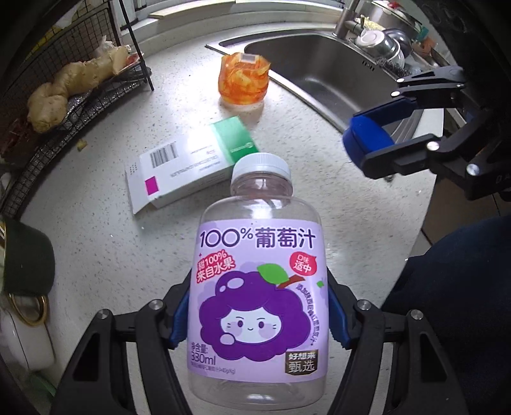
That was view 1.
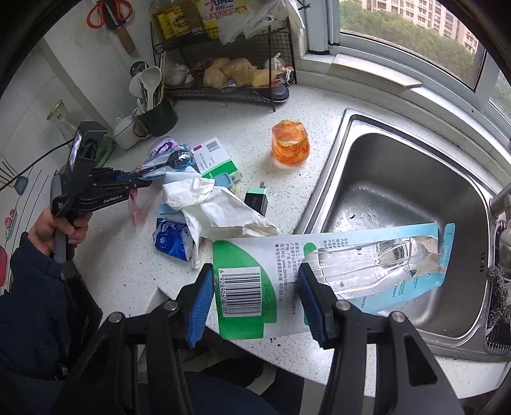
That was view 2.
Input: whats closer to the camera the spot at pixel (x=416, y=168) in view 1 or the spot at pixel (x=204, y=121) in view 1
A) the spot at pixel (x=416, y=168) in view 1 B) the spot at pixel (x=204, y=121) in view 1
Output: A)
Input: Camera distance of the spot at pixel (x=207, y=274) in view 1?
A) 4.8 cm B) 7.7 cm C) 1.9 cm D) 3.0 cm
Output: B)
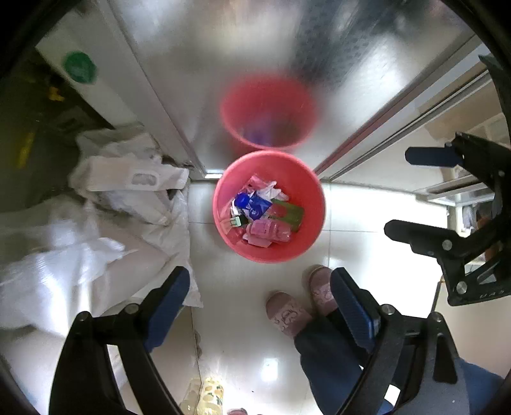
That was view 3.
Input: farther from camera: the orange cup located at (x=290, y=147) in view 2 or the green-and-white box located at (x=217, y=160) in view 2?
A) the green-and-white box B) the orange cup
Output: A)
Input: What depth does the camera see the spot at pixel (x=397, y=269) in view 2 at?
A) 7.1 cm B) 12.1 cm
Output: B)
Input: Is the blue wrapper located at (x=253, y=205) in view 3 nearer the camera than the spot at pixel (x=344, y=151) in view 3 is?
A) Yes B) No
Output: B)
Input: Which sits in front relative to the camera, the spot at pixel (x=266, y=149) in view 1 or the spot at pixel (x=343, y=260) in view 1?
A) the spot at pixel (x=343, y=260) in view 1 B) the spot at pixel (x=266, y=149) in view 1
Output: A)
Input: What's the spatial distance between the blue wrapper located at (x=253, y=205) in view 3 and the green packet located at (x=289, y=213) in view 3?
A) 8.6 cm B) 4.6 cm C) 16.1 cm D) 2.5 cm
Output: A)
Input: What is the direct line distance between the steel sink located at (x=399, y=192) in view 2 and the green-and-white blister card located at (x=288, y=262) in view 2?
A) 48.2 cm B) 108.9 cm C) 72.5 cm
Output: A)
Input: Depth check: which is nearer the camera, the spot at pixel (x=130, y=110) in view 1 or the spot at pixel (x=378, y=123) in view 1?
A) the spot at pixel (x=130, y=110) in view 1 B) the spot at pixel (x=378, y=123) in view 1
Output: B)
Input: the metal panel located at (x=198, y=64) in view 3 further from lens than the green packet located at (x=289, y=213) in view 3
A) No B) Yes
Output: A)
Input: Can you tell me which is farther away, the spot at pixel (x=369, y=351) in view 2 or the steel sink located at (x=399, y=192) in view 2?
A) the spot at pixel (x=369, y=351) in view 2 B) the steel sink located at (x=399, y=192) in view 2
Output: B)
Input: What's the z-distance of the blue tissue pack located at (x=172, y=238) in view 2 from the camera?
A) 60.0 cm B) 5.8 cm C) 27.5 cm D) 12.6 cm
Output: C)
